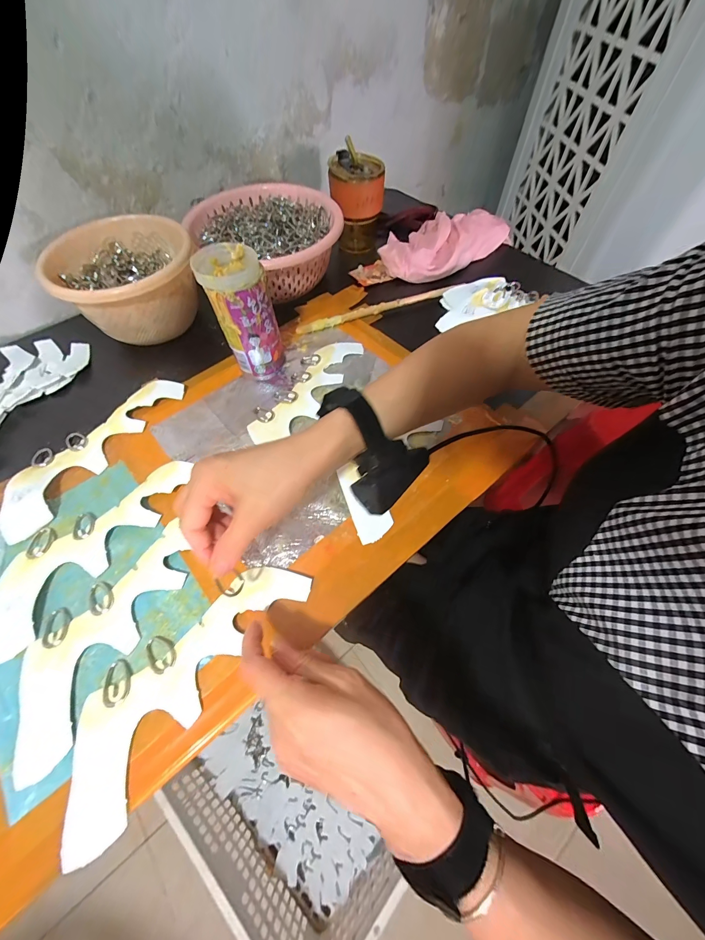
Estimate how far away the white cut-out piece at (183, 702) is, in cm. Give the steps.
Opposite edges: (298, 573), (62, 873)
Real size ≈ 31.2 cm
Apparent size = sqrt((298 - 62)^2 + (873 - 573)^2) = 382 px
Focal length ≈ 340 px
Depth = focal length * real size / apparent size = 340 * 31.2 / 382 = 27.8 cm
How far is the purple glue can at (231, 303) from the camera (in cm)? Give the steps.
Opposite edges: (211, 244), (276, 374)
Real size ≈ 17.2 cm
Apparent size = sqrt((276 - 211)^2 + (374 - 244)^2) = 145 px
Depth = focal length * real size / apparent size = 340 * 17.2 / 145 = 40.3 cm
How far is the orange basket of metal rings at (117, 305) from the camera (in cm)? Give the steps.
Opposite edges: (38, 280), (195, 280)
Real size ≈ 21.4 cm
Apparent size = 195 - 38 = 157 px
Depth = focal length * real size / apparent size = 340 * 21.4 / 157 = 46.3 cm
